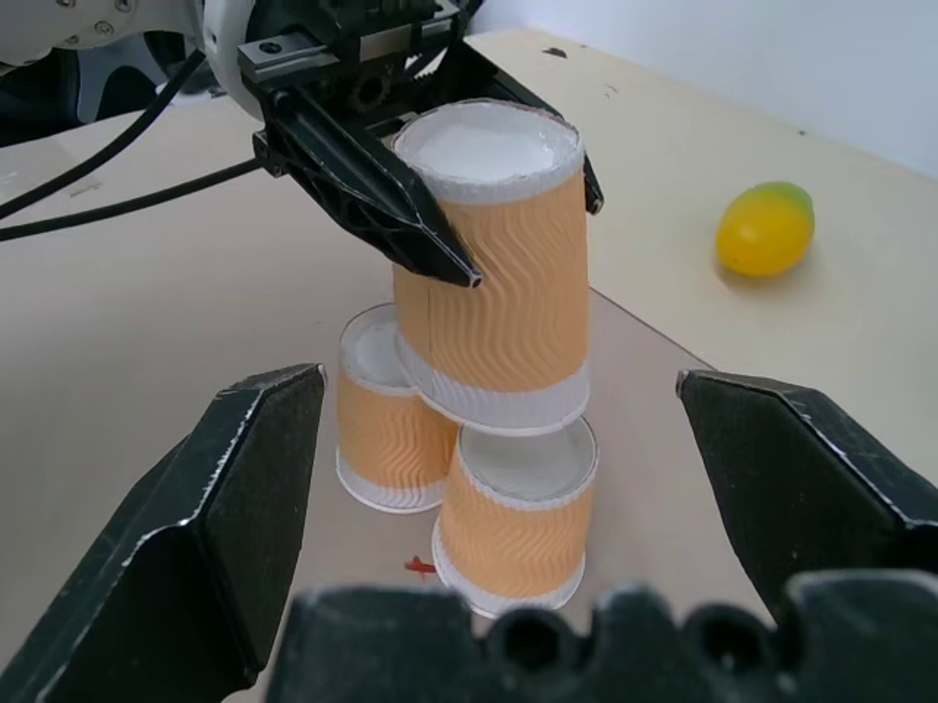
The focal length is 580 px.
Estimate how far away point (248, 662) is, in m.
0.07
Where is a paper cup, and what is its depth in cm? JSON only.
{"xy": [513, 526], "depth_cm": 21.6}
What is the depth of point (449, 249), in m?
0.14
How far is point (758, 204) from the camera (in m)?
0.42
